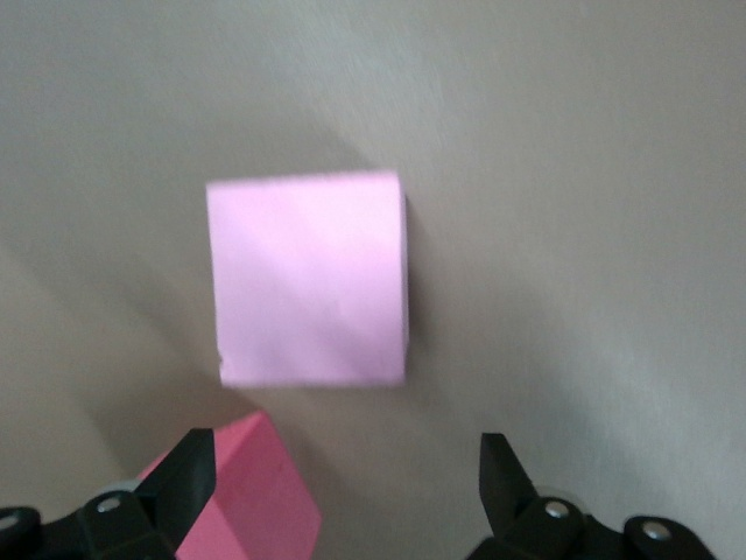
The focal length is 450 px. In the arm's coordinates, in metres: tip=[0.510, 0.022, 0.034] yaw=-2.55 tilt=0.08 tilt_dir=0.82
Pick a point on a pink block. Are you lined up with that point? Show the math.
Pink block: at (309, 250)
Going straight down, the gripper lands at: (361, 411)
Error right in the image: about -0.007 m
Error up in the image: about 0.076 m
Image right, in the arm's axes = (cos(yaw), sin(yaw)) = (cos(-2.55), sin(-2.55)) = (-0.830, -0.558)
Image up, in the arm's axes = (-sin(yaw), cos(yaw)) = (0.558, -0.830)
Move = error right * image right + error up * image up = -0.007 * (-0.830, -0.558) + 0.076 * (0.558, -0.830) = (0.048, -0.059) m
Target = tip + move = (0.510, 0.022) + (0.048, -0.059) = (0.558, -0.037) m
Distance to move = sqrt(0.048^2 + (-0.059)^2) = 0.076 m
Lined up (within 0.02 m)? 0.076 >= 0.02, so no
